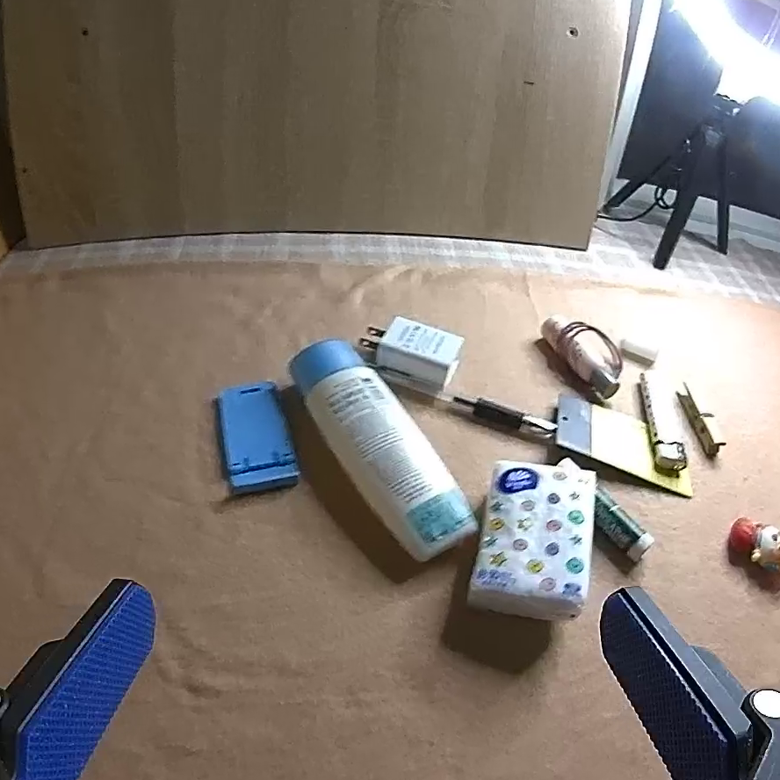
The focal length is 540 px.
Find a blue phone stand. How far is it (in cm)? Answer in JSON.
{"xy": [254, 438], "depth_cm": 31.8}
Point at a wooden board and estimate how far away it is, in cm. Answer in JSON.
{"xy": [306, 47], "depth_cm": 40.5}
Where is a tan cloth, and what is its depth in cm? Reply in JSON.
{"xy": [289, 750], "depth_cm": 20.9}
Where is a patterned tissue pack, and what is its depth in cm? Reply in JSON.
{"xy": [535, 541], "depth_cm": 25.3}
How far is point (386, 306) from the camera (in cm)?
41.1
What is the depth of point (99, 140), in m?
0.470
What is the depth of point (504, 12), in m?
0.357
